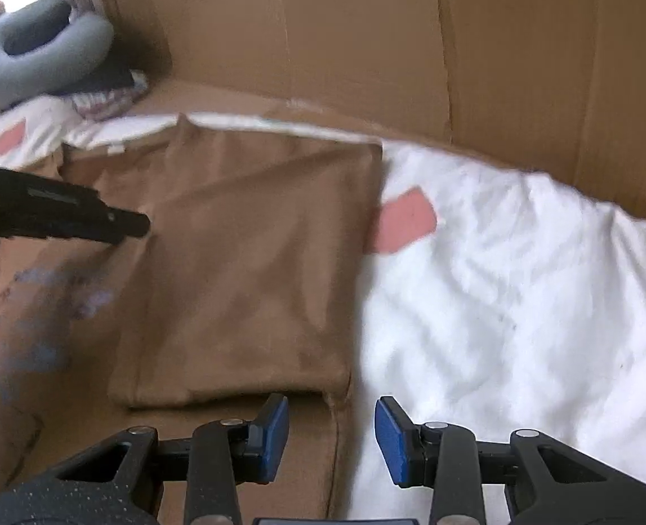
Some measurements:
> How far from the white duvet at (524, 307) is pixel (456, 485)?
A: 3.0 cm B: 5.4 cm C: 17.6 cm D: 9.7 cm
C: 17.6 cm
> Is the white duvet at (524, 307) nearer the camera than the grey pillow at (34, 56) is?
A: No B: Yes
B: Yes
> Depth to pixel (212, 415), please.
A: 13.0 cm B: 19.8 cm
B: 19.8 cm
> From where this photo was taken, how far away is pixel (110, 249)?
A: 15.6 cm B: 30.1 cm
B: 30.1 cm
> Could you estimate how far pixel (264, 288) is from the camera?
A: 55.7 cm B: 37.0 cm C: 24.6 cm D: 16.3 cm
C: 24.6 cm
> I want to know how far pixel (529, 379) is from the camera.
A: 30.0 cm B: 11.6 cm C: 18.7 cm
C: 18.7 cm
